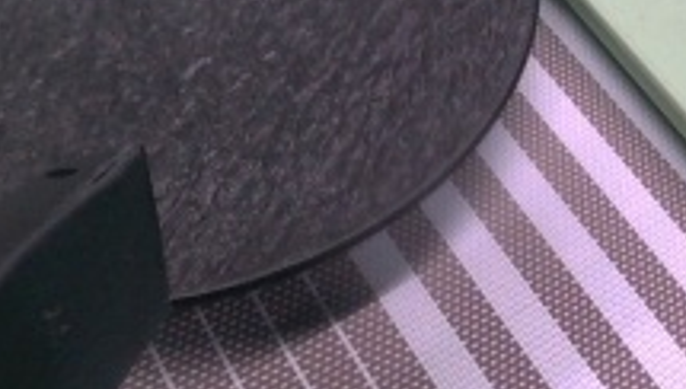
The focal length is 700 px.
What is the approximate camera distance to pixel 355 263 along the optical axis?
0.177m

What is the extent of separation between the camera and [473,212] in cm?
18.2

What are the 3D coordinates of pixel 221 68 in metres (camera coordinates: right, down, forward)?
(-0.031, -0.033, 0.196)

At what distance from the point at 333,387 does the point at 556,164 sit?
86mm

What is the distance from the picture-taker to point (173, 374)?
0.544ft

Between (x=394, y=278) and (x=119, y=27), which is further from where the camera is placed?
(x=119, y=27)

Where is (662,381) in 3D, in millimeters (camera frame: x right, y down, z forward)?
(78, 45, 157)

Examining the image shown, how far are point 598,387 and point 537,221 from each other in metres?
0.046

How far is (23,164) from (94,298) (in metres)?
0.116

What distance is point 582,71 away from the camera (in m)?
0.203

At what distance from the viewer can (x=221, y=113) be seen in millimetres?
187

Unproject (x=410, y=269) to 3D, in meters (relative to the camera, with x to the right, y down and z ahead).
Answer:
(0.017, 0.019, 0.175)

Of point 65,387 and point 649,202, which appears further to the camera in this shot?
point 649,202

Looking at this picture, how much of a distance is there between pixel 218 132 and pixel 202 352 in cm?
5.5

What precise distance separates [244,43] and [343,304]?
0.079 metres

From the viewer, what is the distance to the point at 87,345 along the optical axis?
0.077m

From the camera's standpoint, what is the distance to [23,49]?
0.661 ft

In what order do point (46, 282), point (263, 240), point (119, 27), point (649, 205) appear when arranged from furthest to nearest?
point (119, 27), point (649, 205), point (263, 240), point (46, 282)

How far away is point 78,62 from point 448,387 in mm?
130

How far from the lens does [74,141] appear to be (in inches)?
7.31

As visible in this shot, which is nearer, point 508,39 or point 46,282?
point 46,282

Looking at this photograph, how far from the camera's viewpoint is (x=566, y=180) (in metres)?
0.185

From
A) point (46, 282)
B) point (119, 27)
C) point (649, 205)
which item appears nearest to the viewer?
point (46, 282)
